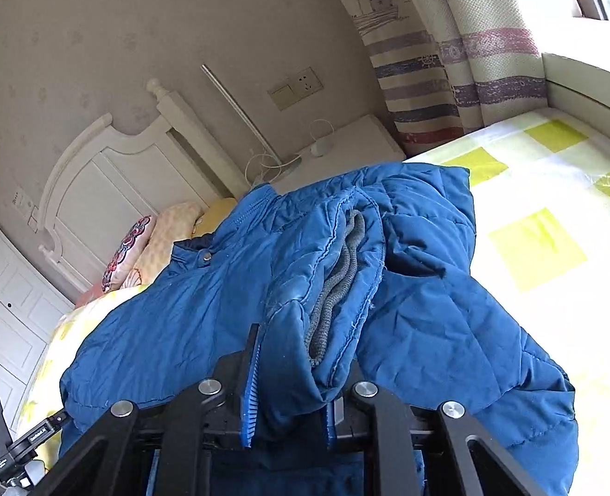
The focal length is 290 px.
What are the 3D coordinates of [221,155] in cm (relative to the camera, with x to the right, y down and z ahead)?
(-30.2, -34.5, 99.1)

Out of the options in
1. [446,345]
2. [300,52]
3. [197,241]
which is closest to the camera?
[446,345]

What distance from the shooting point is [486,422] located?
0.08m

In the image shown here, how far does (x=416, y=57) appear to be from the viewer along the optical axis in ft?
1.63

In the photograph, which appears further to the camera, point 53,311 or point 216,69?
point 53,311

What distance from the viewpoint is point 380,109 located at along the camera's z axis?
2.920 ft

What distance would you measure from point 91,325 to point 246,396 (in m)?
0.58

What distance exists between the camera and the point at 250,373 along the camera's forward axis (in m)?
0.09

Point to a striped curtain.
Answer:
[447,82]

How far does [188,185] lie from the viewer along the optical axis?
3.499 feet

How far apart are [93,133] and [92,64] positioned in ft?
1.02

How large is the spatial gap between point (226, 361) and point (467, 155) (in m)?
0.27

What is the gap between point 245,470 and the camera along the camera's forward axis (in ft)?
0.36

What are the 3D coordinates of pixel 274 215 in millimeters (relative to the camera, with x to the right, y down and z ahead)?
(-32, -36, 307)

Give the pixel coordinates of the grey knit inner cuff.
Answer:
[333,300]

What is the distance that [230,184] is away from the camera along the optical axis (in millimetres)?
1053

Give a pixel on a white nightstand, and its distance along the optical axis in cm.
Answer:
(345, 143), 81.1 cm

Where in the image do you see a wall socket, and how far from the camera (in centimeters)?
(296, 87), 86.3 centimeters

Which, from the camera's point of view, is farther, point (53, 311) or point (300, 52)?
point (53, 311)

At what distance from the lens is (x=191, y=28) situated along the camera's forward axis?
70.8 cm

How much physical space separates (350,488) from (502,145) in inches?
11.69
